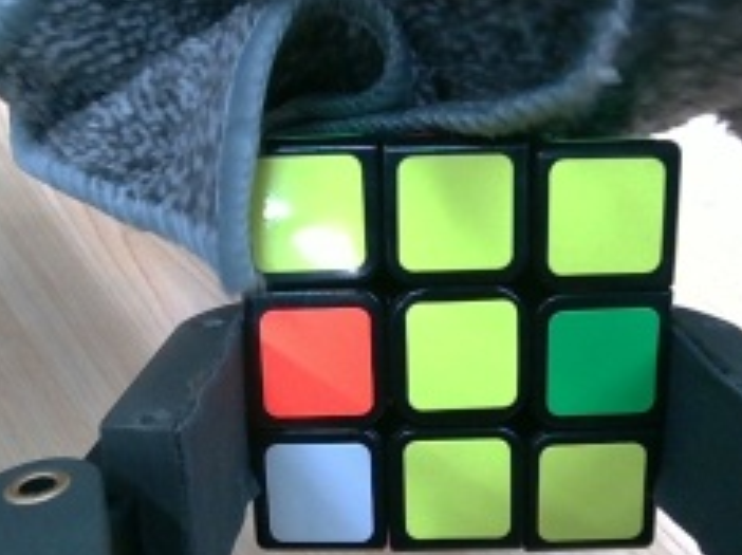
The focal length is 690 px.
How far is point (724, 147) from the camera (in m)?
0.354
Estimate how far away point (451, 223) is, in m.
0.087
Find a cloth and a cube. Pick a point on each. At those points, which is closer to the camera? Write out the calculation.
Cloth: at (359, 39), depth ≈ 11.0 cm
Cube: at (461, 344), depth ≈ 8.9 cm
Comparison: 8.9 < 11.0
Answer: cube
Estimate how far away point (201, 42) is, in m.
0.113
